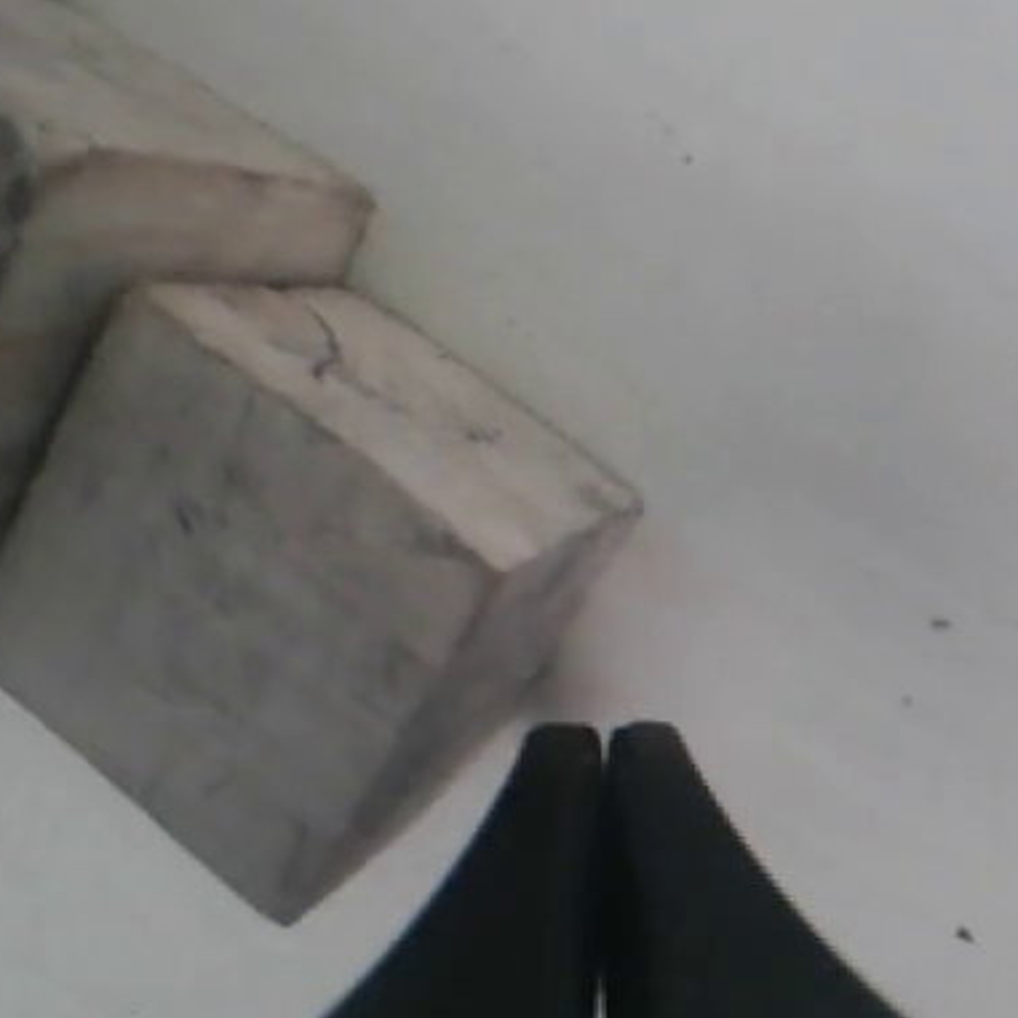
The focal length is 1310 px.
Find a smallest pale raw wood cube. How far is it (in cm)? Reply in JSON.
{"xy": [300, 559], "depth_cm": 10.5}
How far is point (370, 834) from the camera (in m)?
0.111
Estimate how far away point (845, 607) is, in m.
0.130
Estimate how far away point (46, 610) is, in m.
0.114
